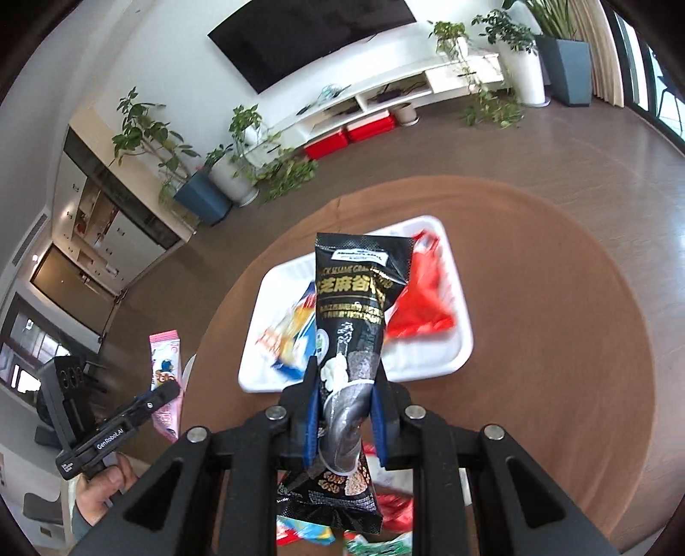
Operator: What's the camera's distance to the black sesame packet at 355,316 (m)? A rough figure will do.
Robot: Somewhere near 0.10 metres.
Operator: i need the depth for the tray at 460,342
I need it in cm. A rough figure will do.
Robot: 22 centimetres from the camera.
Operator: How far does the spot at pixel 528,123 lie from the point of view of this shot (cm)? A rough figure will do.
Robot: Depth: 108 centimetres.
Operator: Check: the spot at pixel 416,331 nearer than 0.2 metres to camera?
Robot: no
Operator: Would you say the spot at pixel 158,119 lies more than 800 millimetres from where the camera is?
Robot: yes
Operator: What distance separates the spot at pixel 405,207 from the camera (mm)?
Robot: The depth is 389 millimetres.
